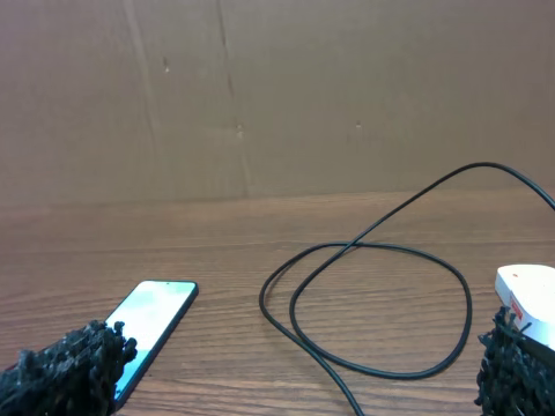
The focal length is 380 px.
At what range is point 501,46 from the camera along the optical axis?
1.643 ft

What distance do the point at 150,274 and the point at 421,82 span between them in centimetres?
46.2

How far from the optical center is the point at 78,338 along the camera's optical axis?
82 millimetres

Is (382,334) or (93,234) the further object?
(93,234)

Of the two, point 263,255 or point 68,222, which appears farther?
point 68,222

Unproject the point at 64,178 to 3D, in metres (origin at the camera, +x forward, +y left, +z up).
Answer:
(0.716, 0.390, 0.054)

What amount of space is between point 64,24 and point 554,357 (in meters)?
0.719

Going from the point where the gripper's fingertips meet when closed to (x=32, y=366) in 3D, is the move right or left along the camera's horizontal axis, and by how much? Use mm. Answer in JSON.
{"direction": "left", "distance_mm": 51}

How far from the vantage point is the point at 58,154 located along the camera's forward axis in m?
0.697

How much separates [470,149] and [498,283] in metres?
0.282

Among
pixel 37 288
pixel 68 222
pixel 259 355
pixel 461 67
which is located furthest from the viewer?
pixel 68 222

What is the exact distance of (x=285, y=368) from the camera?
12.59 inches

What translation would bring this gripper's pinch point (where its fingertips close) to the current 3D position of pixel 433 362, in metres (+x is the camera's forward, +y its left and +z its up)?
(0.207, -0.122, -0.094)

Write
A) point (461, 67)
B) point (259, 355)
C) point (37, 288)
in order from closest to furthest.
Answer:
point (259, 355), point (37, 288), point (461, 67)

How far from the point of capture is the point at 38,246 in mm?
594

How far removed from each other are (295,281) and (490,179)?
382 millimetres

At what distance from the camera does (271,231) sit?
54.2 centimetres

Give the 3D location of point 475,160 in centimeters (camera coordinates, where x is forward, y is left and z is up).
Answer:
(57.3, -31.6, 7.7)

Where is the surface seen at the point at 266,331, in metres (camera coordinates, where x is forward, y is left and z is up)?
(0.364, 0.010, -0.119)

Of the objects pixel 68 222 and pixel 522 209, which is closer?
pixel 522 209

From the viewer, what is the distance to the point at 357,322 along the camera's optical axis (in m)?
0.355

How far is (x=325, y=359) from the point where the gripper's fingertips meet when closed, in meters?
0.250

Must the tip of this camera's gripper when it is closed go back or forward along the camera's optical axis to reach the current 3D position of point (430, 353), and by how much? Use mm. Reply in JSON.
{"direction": "forward", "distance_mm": 216}

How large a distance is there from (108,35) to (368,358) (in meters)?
0.586

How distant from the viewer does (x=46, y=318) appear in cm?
42.9

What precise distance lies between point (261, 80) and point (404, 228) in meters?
0.308

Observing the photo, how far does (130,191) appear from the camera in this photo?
0.704 m
